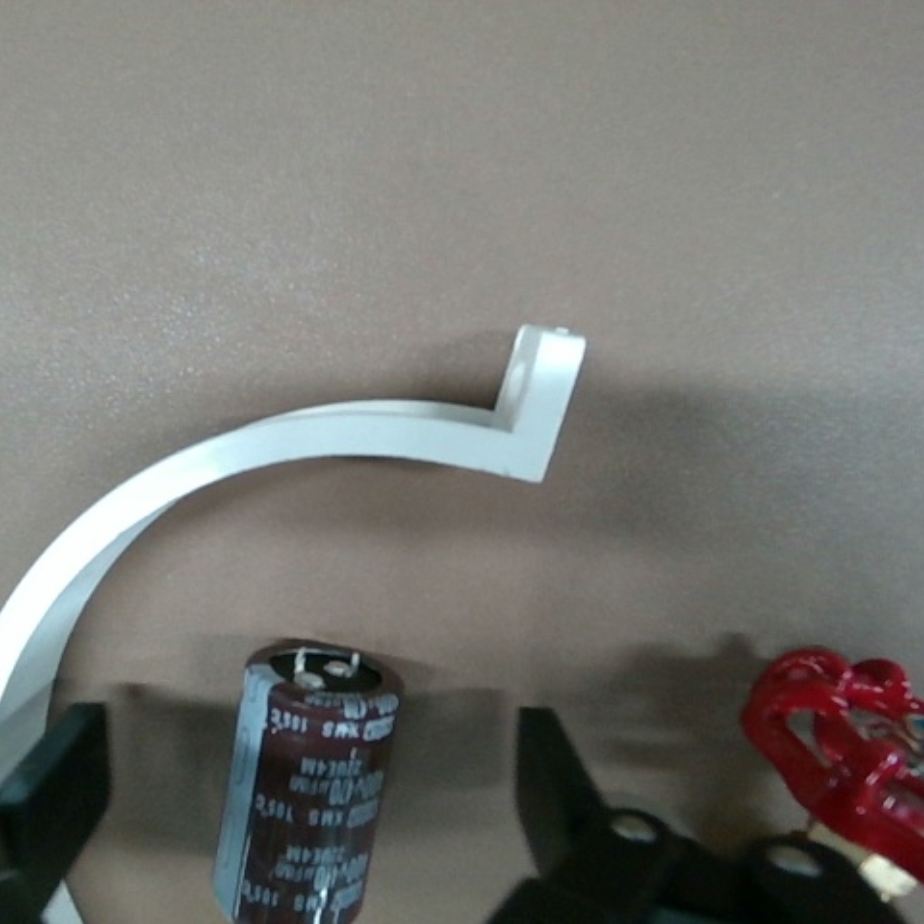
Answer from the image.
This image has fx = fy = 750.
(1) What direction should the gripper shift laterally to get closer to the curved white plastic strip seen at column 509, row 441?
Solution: right
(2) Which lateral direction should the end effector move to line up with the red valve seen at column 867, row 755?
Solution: right
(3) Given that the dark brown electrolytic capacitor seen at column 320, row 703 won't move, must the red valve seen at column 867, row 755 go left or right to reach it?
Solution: left
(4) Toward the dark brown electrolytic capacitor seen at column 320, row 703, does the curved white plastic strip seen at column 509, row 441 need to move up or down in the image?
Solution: down
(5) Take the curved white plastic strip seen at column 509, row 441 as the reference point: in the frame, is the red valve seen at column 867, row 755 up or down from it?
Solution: down
